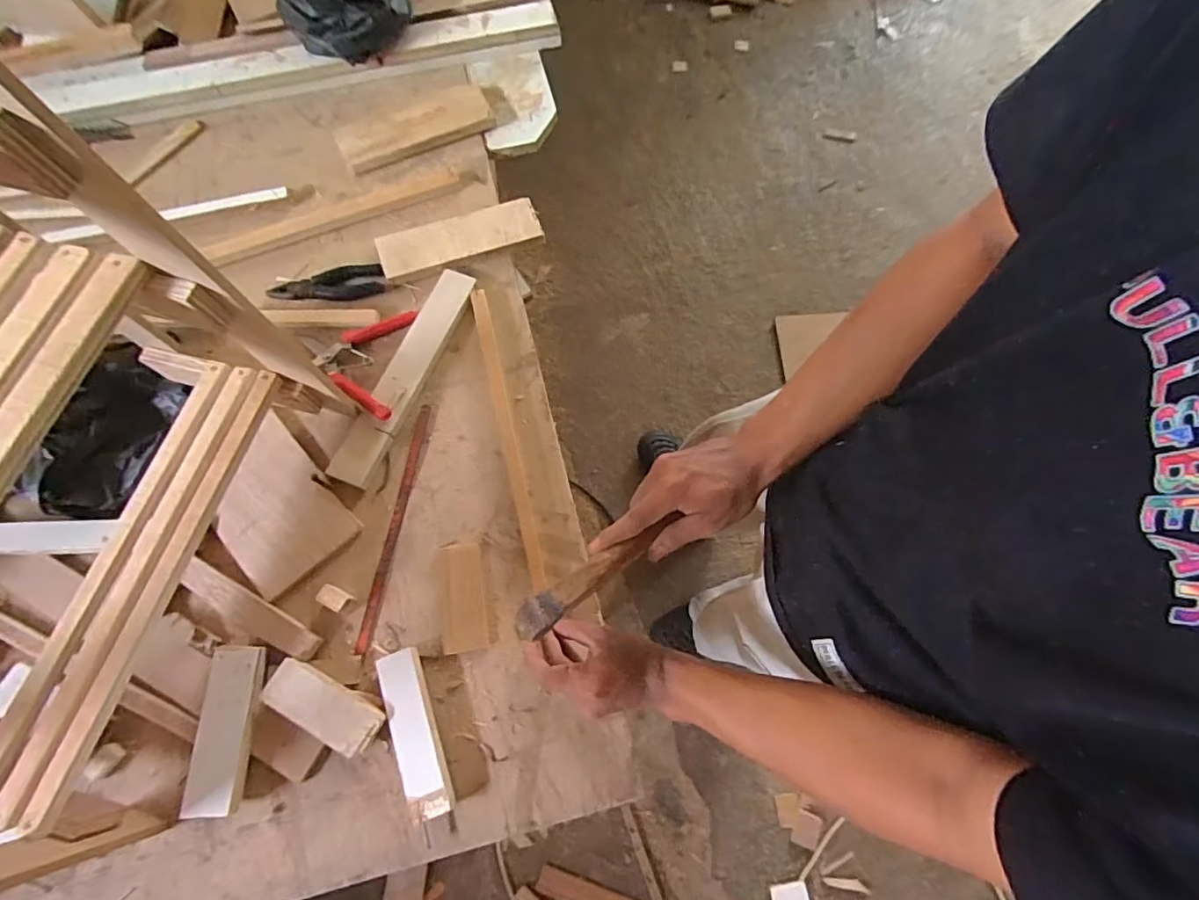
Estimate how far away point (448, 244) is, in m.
0.743
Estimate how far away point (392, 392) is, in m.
0.684
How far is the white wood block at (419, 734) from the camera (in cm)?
55.3
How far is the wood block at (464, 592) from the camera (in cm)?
60.6
